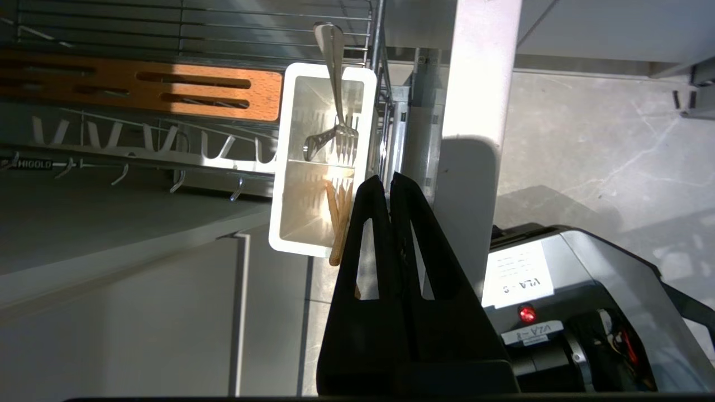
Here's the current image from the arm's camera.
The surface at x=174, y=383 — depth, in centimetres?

37.0

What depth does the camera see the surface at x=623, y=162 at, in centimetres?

79.2

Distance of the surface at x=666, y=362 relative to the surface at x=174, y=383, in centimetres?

71.4

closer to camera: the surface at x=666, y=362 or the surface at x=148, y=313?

surface at x=148, y=313

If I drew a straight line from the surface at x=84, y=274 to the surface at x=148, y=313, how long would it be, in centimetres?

8.2

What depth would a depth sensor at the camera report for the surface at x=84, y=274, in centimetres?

26.5

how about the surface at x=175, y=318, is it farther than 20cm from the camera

Yes.

